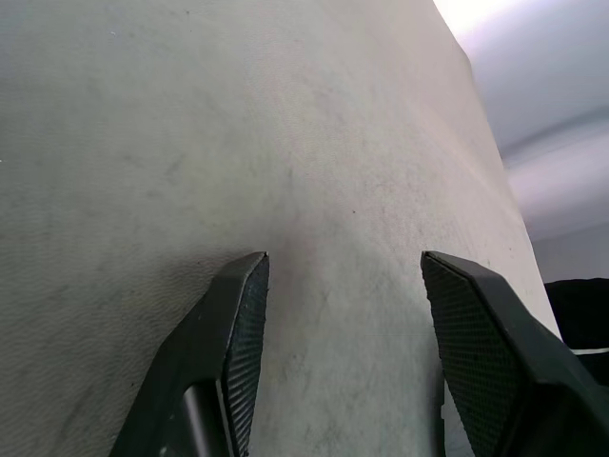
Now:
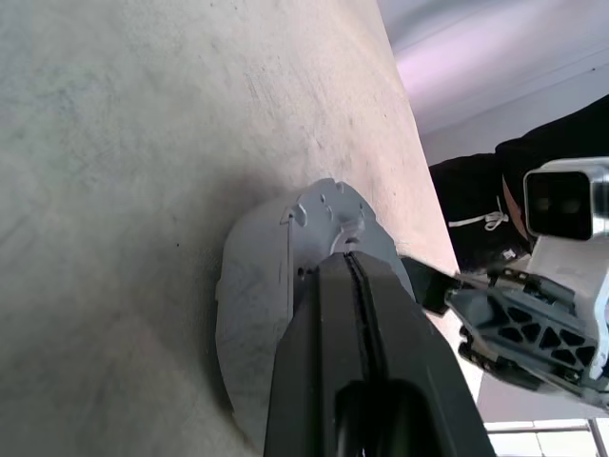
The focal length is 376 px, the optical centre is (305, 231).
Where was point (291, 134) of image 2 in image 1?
hidden
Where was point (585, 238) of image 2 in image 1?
out of view
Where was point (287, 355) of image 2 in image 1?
on the gripper
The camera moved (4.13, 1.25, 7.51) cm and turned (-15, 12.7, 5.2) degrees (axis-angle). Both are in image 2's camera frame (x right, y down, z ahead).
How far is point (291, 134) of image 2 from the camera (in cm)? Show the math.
Match in image 1: hidden, so can't triangulate
Depth by eye ≈ 18.8 cm
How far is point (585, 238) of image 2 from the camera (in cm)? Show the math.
Match in image 1: out of view, so can't triangulate
Depth by eye ≈ 18.9 cm
